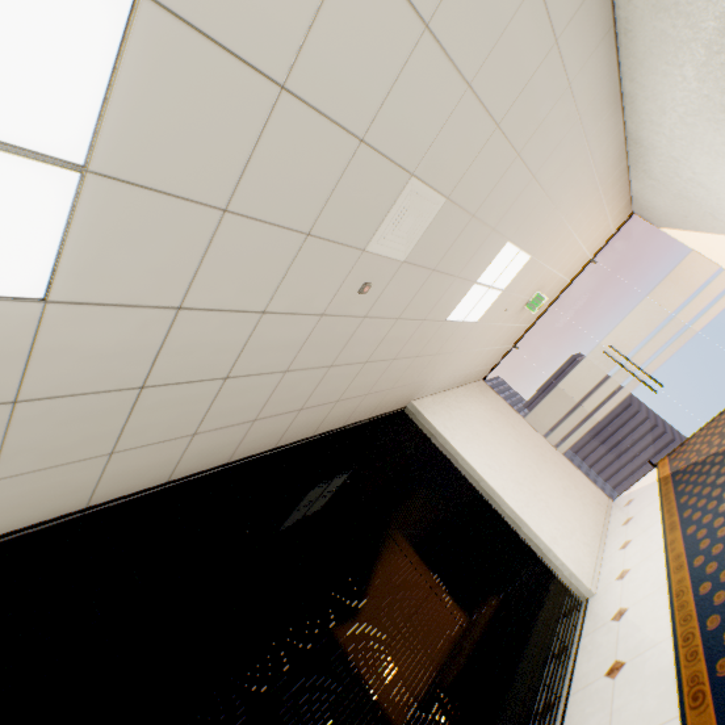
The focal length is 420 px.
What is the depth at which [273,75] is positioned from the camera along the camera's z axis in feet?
4.70

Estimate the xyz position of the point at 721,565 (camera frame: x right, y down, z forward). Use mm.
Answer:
(2765, 1555, 3208)

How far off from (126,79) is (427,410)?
203 inches

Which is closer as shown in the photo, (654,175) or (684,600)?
(684,600)

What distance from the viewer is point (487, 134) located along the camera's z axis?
8.23 feet

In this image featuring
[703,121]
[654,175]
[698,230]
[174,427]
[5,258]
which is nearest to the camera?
[5,258]

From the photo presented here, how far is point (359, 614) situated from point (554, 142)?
12.5 feet

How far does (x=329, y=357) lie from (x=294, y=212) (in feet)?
4.73

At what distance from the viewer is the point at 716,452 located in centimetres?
515

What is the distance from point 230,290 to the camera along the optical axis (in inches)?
80.0

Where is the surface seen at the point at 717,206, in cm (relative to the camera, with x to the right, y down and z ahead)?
(360, -158, 415)

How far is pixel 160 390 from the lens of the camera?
2.22 meters

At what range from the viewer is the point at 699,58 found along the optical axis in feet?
7.69

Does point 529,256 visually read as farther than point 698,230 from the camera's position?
No

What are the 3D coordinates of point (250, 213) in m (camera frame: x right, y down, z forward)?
(-0.48, -0.64, 1.78)

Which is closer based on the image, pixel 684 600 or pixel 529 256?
pixel 684 600

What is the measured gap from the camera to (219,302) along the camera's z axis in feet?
6.70

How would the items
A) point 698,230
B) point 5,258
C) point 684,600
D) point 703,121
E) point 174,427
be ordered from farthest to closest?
point 698,230
point 684,600
point 703,121
point 174,427
point 5,258

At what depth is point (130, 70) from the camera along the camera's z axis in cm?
117

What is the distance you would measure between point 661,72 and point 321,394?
3.34m

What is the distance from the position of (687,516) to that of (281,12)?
215 inches

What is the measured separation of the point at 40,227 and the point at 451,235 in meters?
2.52

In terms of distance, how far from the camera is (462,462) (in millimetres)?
5418
